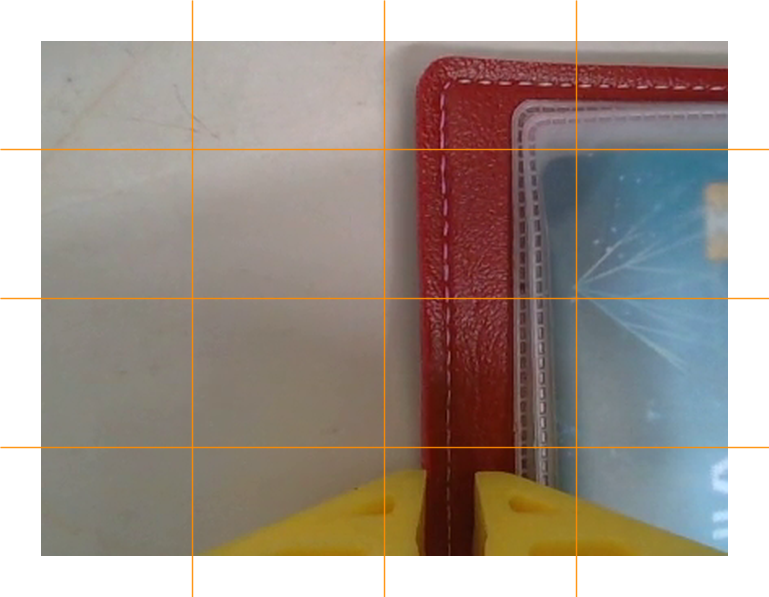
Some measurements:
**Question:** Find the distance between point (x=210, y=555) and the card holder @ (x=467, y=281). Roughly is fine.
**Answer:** About 0.05 m

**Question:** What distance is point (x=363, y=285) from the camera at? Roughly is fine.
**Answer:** About 0.09 m

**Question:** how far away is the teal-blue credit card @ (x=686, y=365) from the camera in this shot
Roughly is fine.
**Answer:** About 0.09 m

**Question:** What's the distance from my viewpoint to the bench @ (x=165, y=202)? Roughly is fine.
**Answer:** About 0.08 m

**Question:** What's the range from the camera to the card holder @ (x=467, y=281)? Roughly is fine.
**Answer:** About 0.09 m

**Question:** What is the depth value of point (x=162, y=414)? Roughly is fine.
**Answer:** About 0.09 m

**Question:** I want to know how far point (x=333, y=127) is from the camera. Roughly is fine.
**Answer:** About 0.09 m

